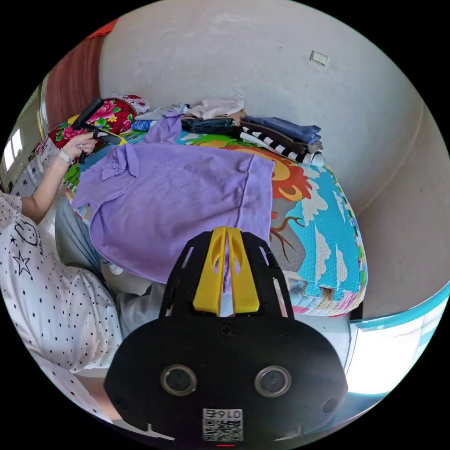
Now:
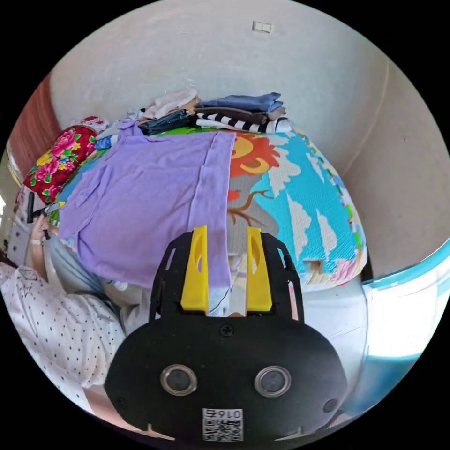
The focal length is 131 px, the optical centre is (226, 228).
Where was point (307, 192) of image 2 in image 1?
[330, 227]
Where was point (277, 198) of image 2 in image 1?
[307, 227]
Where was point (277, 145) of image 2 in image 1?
[310, 177]
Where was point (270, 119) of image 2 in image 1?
[308, 151]
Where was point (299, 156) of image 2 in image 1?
[328, 193]
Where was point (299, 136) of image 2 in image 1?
[328, 173]
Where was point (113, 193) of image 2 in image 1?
[149, 178]
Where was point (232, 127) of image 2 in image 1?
[272, 149]
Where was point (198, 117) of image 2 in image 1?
[242, 130]
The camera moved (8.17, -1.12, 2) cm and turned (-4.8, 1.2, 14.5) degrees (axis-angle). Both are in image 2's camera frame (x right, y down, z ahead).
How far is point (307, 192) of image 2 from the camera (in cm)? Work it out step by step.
Match in image 1: (330, 227)
Lens distortion: too large to triangulate
Depth by eye ≈ 32.6 cm
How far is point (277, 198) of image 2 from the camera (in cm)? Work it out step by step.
Match in image 1: (307, 227)
Lens distortion: too large to triangulate
Depth by eye ≈ 31.6 cm
